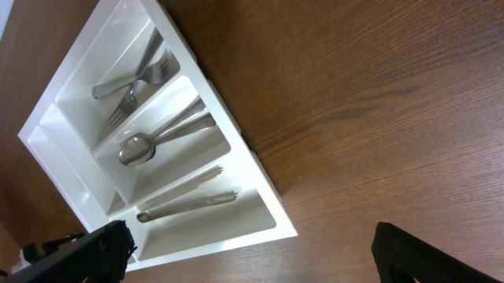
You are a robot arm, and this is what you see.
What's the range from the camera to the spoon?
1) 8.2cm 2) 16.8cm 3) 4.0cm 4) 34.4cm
4)
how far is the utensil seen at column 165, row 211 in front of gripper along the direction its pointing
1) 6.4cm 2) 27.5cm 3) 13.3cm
2)
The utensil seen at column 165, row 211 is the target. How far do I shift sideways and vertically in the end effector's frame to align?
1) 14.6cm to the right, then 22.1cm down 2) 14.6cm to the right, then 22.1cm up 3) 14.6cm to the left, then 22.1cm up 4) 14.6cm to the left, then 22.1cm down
4)
